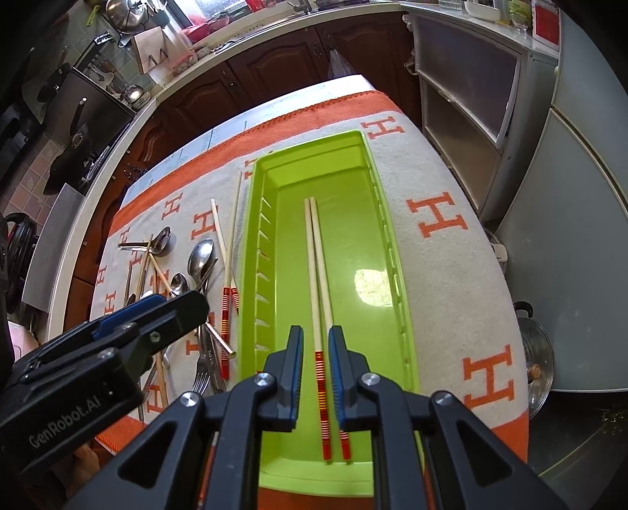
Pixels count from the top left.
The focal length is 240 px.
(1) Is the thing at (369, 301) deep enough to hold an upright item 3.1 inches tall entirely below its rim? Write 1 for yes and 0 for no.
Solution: 0
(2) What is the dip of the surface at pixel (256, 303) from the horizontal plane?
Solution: roughly 83 degrees
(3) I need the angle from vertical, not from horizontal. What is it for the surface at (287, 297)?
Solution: roughly 89 degrees
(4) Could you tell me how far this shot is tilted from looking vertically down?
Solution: roughly 32 degrees
